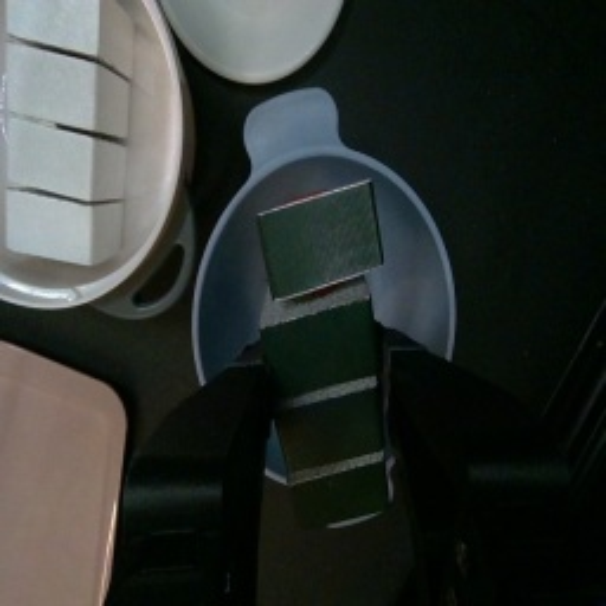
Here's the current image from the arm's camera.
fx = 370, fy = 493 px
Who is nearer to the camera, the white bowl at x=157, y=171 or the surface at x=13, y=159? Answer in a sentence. The nearer one is the surface at x=13, y=159.
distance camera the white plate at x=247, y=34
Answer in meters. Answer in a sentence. The camera is 0.193 m from the white plate at x=247, y=34.
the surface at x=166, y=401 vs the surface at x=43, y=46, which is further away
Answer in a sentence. The farther one is the surface at x=166, y=401.
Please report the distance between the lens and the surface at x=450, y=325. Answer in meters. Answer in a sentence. It's roughly 0.175 m from the lens.
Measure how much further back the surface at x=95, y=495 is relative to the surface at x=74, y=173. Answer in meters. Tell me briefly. Around 0.059 m, I think.
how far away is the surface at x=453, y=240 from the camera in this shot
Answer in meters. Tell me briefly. Roughly 0.221 m from the viewpoint.
